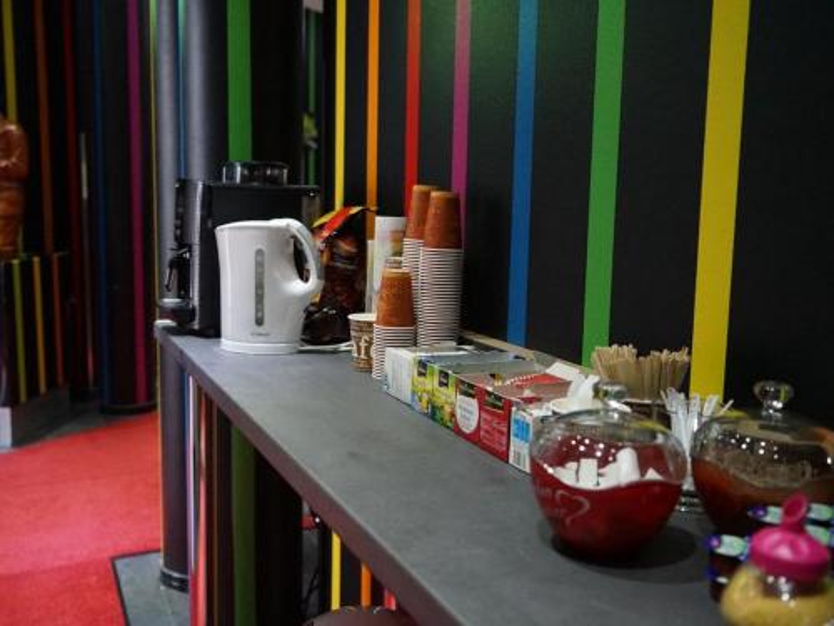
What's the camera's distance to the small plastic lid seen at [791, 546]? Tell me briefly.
Maybe 115 cm.
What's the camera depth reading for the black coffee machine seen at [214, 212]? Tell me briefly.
It's roughly 234 cm from the lens.
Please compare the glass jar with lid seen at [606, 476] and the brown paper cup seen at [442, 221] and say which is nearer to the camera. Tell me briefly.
It's the glass jar with lid.
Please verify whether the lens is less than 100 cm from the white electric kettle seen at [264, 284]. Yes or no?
no
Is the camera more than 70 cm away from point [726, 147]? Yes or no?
yes
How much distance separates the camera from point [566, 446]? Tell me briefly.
Its depth is about 135 cm.
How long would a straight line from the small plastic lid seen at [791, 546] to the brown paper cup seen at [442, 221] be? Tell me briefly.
About 95 cm, straight-line.
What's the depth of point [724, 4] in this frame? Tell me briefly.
The depth is 159 cm.
